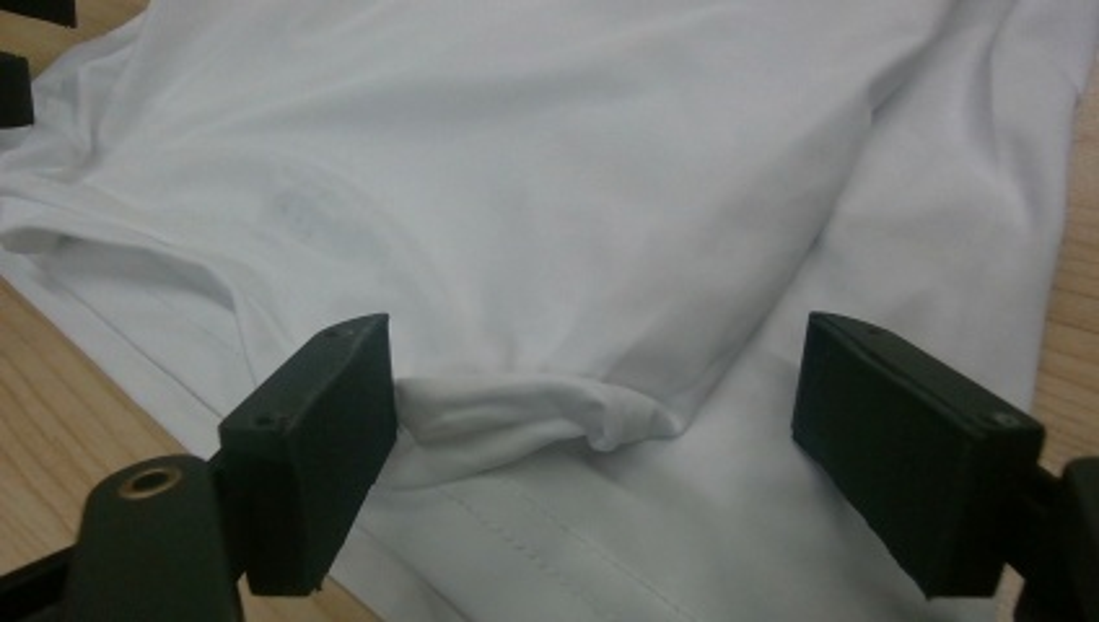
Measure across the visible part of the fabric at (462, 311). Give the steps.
Physical size ~ 23.7 cm
Edges: (45, 311), (1043, 311)
Size in the image = 1043 - 45 = 998 px
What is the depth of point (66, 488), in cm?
12.8
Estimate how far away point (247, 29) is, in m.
0.21
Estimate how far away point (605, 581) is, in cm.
8.3
